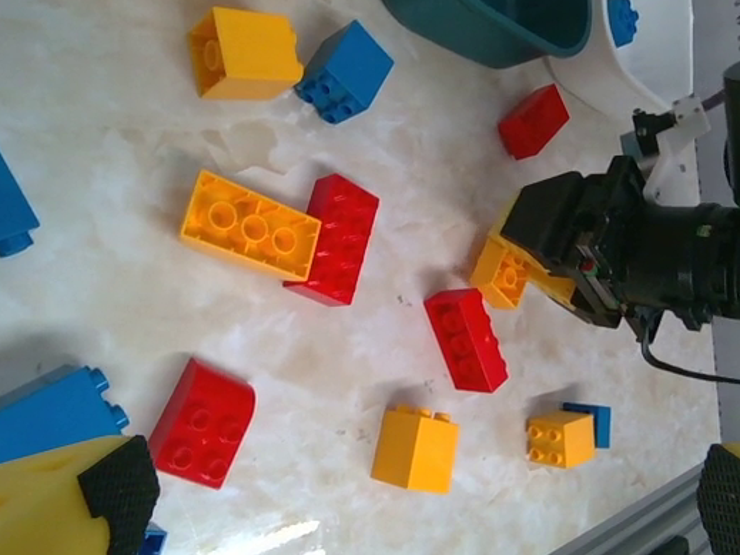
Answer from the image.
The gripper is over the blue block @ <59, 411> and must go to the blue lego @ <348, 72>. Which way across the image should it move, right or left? right
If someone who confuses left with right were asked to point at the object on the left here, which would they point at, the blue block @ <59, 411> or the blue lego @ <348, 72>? the blue lego
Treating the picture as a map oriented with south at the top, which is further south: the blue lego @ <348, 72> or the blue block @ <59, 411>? the blue lego
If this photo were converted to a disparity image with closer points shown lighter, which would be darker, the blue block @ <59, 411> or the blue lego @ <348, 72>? the blue lego
